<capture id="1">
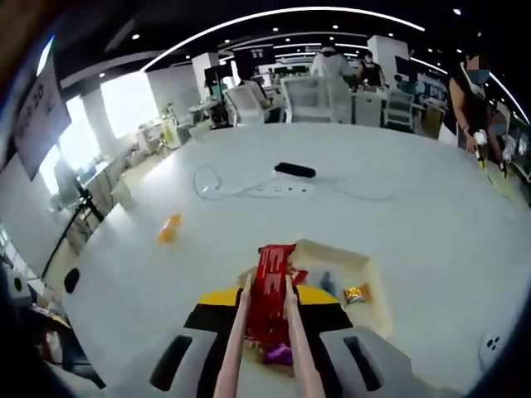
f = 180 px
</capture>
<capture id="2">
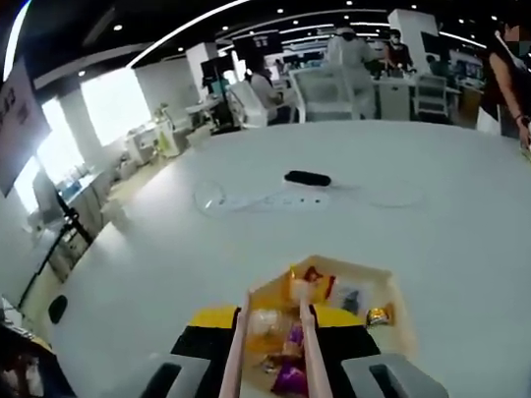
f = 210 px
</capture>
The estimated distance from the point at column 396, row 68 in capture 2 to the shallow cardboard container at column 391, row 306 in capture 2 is 375.1cm.
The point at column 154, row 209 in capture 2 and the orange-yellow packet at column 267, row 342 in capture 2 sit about 53.1cm from each other.
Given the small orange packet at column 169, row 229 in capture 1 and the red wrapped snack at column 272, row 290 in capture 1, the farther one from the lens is the small orange packet.
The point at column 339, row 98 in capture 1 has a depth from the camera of 136.1cm.
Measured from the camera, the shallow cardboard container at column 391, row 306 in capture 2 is 20.0cm away.
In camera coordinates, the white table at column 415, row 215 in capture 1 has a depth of 30.0cm.
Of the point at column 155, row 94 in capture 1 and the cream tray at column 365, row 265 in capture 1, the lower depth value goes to the cream tray at column 365, row 265 in capture 1.
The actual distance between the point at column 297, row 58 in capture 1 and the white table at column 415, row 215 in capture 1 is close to 695.0cm.
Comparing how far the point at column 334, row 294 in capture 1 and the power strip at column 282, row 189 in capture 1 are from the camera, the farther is the power strip at column 282, row 189 in capture 1.
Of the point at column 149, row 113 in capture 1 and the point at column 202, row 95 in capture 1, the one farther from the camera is the point at column 202, row 95 in capture 1.
